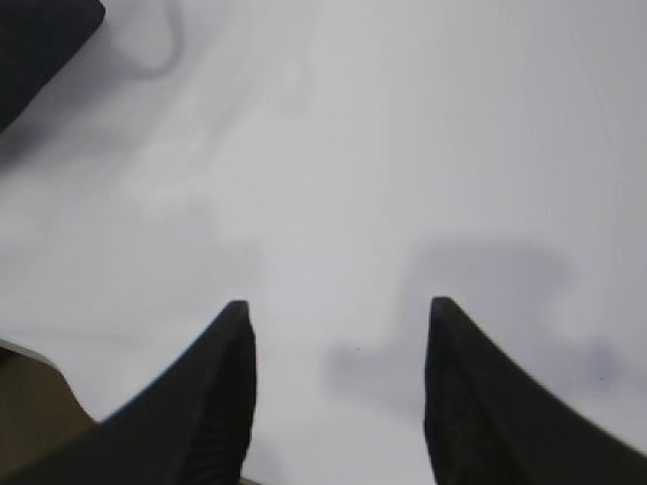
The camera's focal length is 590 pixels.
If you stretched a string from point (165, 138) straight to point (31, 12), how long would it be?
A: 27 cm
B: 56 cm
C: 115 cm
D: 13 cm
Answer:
D
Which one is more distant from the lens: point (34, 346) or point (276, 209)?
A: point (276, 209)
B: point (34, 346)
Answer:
A
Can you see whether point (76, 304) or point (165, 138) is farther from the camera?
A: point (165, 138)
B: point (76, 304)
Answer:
A
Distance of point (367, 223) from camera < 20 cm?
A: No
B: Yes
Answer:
A
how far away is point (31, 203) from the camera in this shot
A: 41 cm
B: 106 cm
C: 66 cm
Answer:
A
